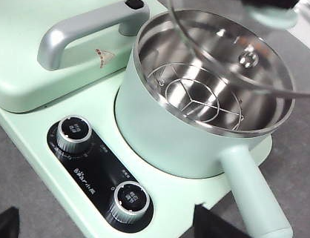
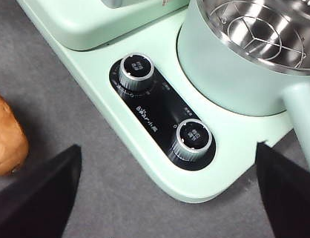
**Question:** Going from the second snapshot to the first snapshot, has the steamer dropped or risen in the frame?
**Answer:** Dropped.

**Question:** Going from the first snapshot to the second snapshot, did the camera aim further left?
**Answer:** Yes.

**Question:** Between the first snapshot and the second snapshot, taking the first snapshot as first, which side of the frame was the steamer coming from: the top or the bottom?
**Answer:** The bottom.

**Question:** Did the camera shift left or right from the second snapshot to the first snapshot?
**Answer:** Right.

